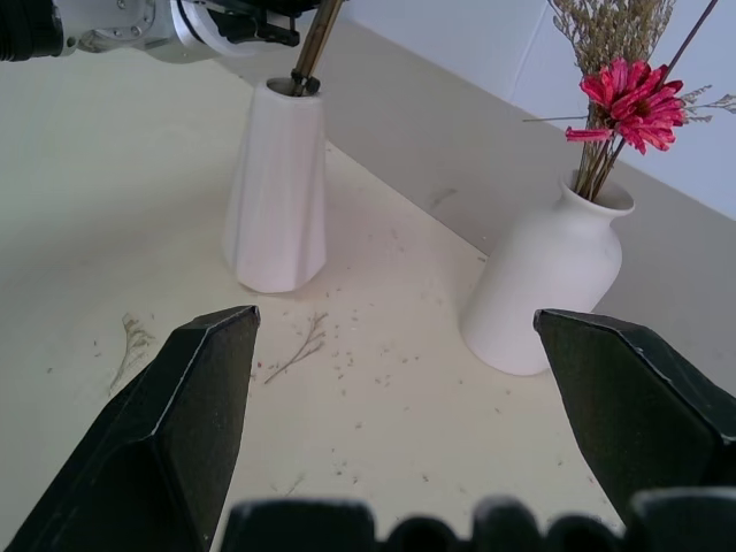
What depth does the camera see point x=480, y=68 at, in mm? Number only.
778

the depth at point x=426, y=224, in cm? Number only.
46.5

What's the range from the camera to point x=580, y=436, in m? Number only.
0.087

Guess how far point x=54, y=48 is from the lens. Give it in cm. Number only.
22.8

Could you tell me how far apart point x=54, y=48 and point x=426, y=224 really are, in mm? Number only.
330

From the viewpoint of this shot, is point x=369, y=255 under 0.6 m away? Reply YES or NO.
YES

